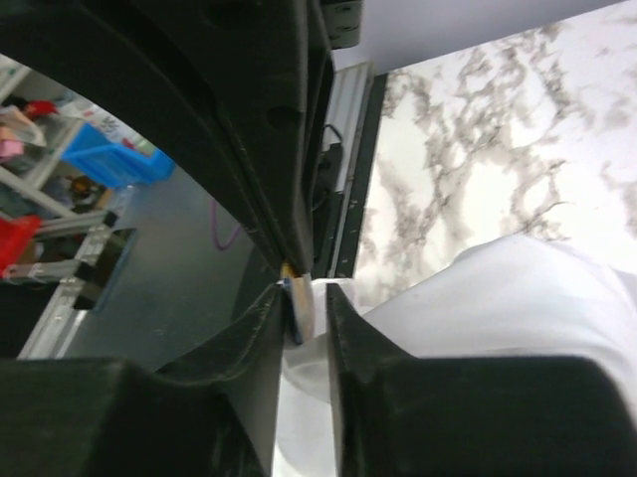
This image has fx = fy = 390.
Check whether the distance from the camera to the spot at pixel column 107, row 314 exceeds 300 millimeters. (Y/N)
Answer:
Y.
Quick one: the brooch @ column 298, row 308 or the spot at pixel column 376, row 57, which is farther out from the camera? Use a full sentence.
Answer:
For the spot at pixel column 376, row 57 versus the brooch @ column 298, row 308, the deeper object is the spot at pixel column 376, row 57.
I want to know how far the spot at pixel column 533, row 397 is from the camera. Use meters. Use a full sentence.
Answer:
Seen from the camera, the spot at pixel column 533, row 397 lies at a depth of 0.032 meters.
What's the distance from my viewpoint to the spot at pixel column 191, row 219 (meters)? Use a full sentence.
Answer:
The camera is separated from the spot at pixel column 191, row 219 by 0.663 meters.
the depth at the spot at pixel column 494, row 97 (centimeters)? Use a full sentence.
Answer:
Seen from the camera, the spot at pixel column 494, row 97 lies at a depth of 49.7 centimeters.
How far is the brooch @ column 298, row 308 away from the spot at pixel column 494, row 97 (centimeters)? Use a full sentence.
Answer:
The direct distance between the brooch @ column 298, row 308 and the spot at pixel column 494, row 97 works out to 47.0 centimeters.
